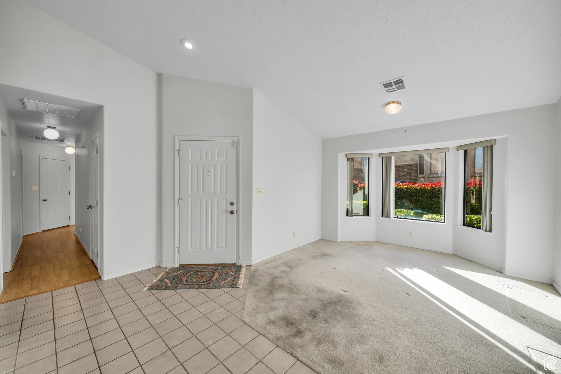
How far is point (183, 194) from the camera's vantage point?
3.50 meters

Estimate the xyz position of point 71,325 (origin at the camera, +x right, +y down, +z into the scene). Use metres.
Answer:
(-1.95, 1.29, 2.09)

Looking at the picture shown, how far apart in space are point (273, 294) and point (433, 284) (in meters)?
2.13

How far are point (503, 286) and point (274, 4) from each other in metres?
4.31

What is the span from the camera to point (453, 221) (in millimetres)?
4223

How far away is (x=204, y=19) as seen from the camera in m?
2.33

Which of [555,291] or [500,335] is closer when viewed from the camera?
[500,335]

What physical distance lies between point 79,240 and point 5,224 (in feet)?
6.90

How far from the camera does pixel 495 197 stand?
3539 mm

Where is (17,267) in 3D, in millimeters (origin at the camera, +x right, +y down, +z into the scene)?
(-3923, 1205, 3336)

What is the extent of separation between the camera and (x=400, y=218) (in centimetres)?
487

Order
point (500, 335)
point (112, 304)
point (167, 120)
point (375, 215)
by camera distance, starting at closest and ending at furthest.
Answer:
point (500, 335) < point (112, 304) < point (167, 120) < point (375, 215)

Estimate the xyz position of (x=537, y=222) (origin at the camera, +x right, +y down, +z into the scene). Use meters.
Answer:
(3.56, 0.50, 3.10)

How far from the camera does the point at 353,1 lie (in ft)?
6.41

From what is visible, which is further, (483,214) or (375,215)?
(375,215)

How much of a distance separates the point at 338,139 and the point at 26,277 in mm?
5682

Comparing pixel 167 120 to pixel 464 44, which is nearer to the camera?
pixel 464 44

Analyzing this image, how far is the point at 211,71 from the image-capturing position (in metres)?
3.20

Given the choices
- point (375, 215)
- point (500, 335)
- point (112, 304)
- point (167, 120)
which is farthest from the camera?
point (375, 215)

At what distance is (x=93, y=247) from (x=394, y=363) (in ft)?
14.3

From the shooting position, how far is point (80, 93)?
2799 millimetres

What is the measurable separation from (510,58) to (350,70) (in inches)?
63.6

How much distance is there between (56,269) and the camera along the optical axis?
10.9ft
